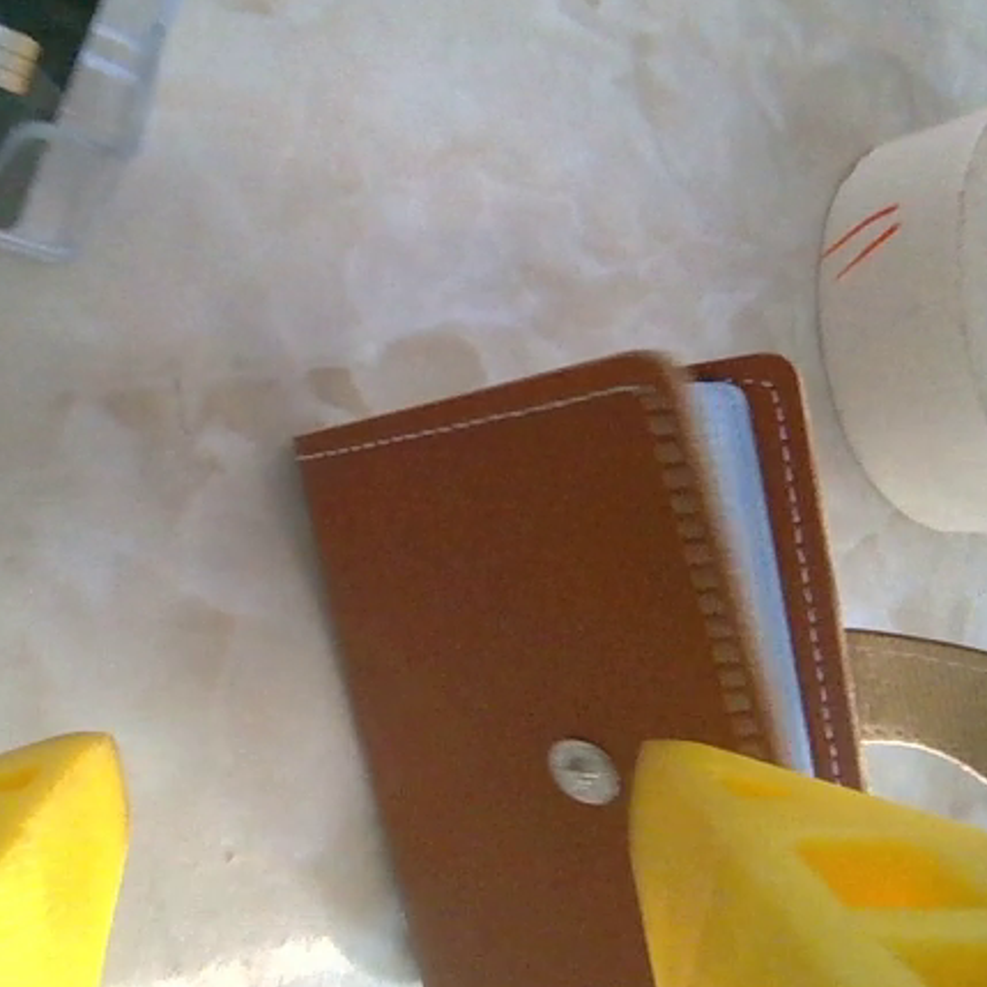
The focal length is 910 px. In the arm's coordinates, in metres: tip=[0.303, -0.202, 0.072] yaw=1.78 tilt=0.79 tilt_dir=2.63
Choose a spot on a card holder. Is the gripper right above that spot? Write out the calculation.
Card holder: pixel (532, 585)
Going straight down, the gripper lands at: (169, 705)
Offset right in the picture ≈ 0.030 m
Offset up in the picture ≈ 0.019 m
Picture right, in the arm's axes = (cos(yaw), sin(yaw)) = (cos(1.78), sin(1.78)) = (-0.208, 0.978)
Picture up, in the arm's axes = (-sin(yaw), cos(yaw)) = (-0.978, -0.208)
Move = offset right * picture right + offset up * picture up = 0.030 * (-0.208, 0.978) + 0.019 * (-0.978, -0.208) = (-0.025, 0.025) m
Goal = tip + move = (0.303, -0.202) + (-0.025, 0.025) = (0.278, -0.177) m
Length of the move = sqrt((-0.025)^2 + 0.025^2) = 0.035 m
Lined up (within 0.02 m)? 0.035 >= 0.02, so no
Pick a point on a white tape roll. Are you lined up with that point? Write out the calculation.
White tape roll: pixel (972, 274)
Going straight down, the gripper lands at: (169, 705)
Offset right in the picture ≈ 0.181 m
Offset up in the picture ≈ 0.090 m
Picture right, in the arm's axes = (cos(yaw), sin(yaw)) = (cos(1.78), sin(1.78)) = (-0.208, 0.978)
Picture up, in the arm's axes = (-sin(yaw), cos(yaw)) = (-0.978, -0.208)
Move = offset right * picture right + offset up * picture up = 0.181 * (-0.208, 0.978) + 0.090 * (-0.978, -0.208) = (-0.126, 0.158) m
Goal = tip + move = (0.303, -0.202) + (-0.126, 0.158) = (0.177, -0.044) m
Length of the move = sqrt((-0.126)^2 + 0.158^2) = 0.202 m
Lined up (within 0.02 m)? 0.202 >= 0.02, so no
